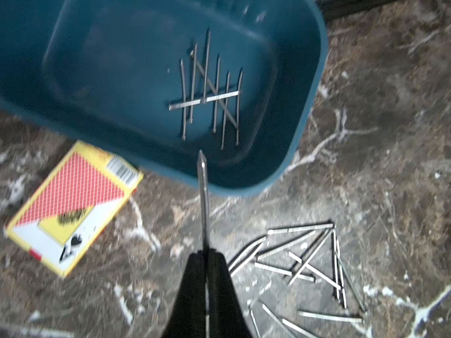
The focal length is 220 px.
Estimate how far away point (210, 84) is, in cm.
22.4
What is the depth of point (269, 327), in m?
0.23
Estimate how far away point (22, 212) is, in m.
0.19
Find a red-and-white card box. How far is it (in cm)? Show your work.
Location: (74, 206)
Opposite edges: (44, 180), (104, 228)
Apparent size = √((104 − 44)² + (228 − 180)²) = 77 px
True size ≈ 6.6 cm
Distance from the camera = focal length × true size / apparent size = 220 × 6.6 / 77 = 18.9 cm
